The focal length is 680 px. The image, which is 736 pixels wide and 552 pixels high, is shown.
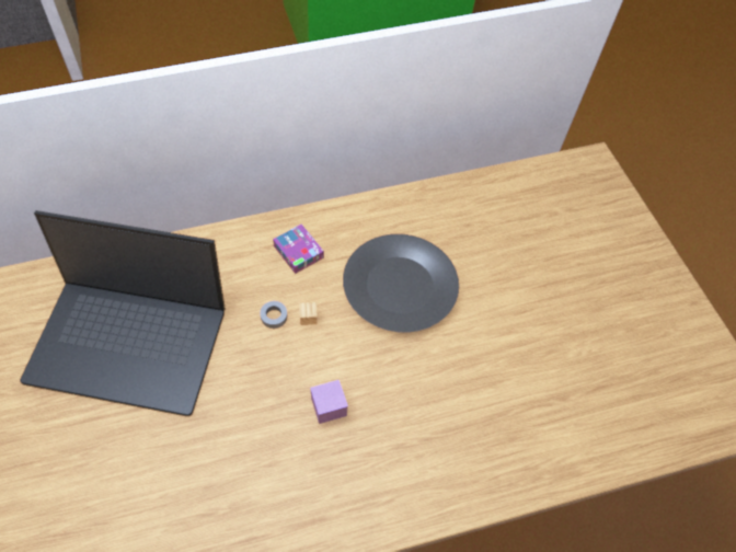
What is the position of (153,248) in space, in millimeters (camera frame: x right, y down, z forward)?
(-399, -52, 1249)

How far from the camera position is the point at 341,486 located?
121.0 centimetres

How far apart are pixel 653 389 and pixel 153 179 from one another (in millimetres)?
1149

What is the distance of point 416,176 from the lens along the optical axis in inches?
72.35

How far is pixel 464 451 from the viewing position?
125.8 centimetres

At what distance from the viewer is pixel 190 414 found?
125.4 centimetres

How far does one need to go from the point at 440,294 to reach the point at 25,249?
3.296 ft

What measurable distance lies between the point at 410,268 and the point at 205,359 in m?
0.47

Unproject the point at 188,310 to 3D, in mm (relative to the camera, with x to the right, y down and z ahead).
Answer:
(-365, 70, 1370)

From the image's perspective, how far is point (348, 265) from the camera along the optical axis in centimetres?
144.3

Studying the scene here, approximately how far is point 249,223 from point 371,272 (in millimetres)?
299

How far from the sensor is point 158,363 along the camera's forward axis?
1304 mm

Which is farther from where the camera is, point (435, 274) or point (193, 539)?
point (435, 274)

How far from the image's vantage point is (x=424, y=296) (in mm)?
1428

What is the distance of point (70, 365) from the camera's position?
1.29m

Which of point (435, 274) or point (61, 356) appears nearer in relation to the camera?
point (61, 356)
